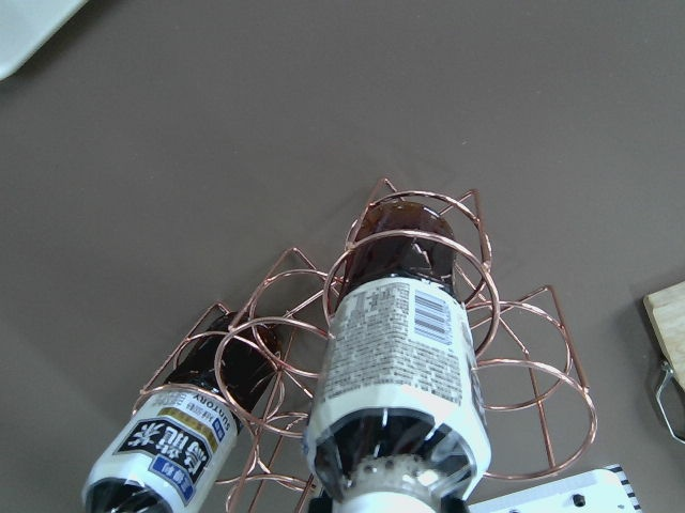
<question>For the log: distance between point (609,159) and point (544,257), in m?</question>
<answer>0.078 m</answer>
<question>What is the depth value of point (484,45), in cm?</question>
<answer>29.9 cm</answer>
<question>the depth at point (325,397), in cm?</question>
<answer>17.3 cm</answer>
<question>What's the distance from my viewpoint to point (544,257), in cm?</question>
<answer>35.9 cm</answer>
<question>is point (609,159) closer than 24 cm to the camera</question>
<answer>No</answer>
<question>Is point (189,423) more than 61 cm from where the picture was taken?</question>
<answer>No</answer>
